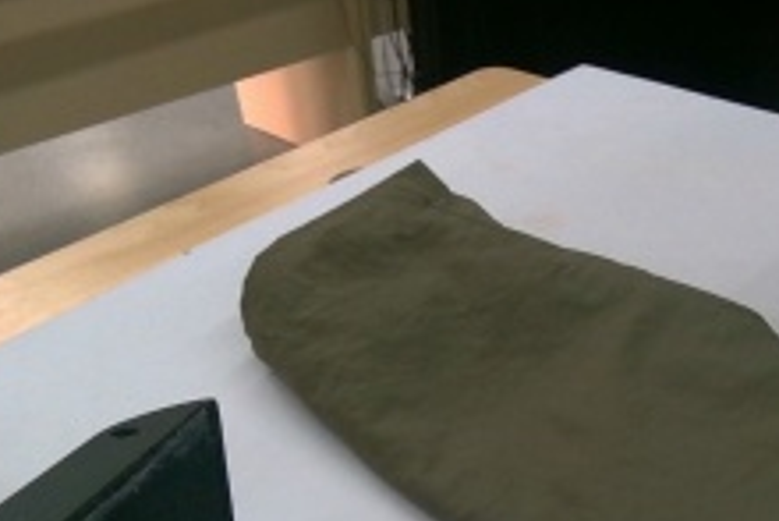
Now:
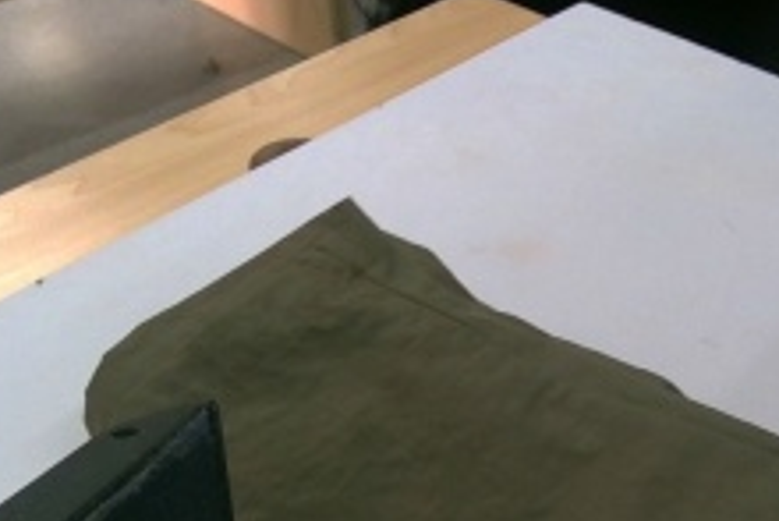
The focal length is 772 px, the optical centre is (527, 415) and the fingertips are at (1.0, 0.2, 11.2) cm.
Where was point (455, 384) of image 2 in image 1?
[497, 265]
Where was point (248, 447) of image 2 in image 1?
[357, 304]
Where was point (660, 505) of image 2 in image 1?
[643, 334]
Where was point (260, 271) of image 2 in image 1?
[361, 202]
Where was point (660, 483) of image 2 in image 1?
[644, 323]
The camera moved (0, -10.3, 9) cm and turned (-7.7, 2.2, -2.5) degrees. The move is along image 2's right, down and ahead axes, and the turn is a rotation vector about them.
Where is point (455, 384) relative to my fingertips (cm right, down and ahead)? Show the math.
Match in image 1: (497, 265)
Lens distortion: small
Corrected for the turn = (497, 265) rotated by (7.7, -2.2, 2.5) degrees = (475, 151)
Disparity in y = 151 − 384 = -233 px
Pixels from centre = 151 − 415 = -264 px
Depth = (focal length × move down − pixels from centre × move ahead) / disparity = (772 × (-10.3) − (-264) × 9) / (-233) = (-7951.6 − (-2376)) / (-233) = -5575.6 / (-233) = 23.9 cm
Right of the camera = (x − centre x) × depth / focal length = (455 − 527) × 23.9 / 772 = -2.2 cm
Down from the camera = (y − centre y) × depth / focal length = (384 − 415) × 23.9 / 772 = -1.0 cm
From the fingertips = (right, down, depth) − fingertips = (-2.2, -1.0, 23.9) − (1.0, 0.2, 11.2) = (-3.2, -1.2, 12.7) cm
Between the fingers? no
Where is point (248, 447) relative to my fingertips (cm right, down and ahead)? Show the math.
Match in image 1: (357, 304)
Lens distortion: small
Corrected for the turn = (357, 304) rotated by (7.7, -2.2, 2.5) degrees = (328, 185)
Disparity in y = 185 − 447 = -262 px
Pixels from centre = 185 − 415 = -230 px
Depth = (focal length × move down − pixels from centre × move ahead) / disparity = (772 × (-10.3) − (-230) × 9) / (-262) = (-7951.6 − (-2070)) / (-262) = -5881.6 / (-262) = 22.4 cm
Right of the camera = (x − centre x) × depth / focal length = (248 − 527) × 22.4 / 772 = -8.1 cm
Down from the camera = (y − centre y) × depth / focal length = (447 − 415) × 22.4 / 772 = 0.9 cm
From the fingertips = (right, down, depth) − fingertips = (-8.1, 0.9, 22.4) − (1.0, 0.2, 11.2) = (-9.1, 0.7, 11.2) cm
Between the fingers? no
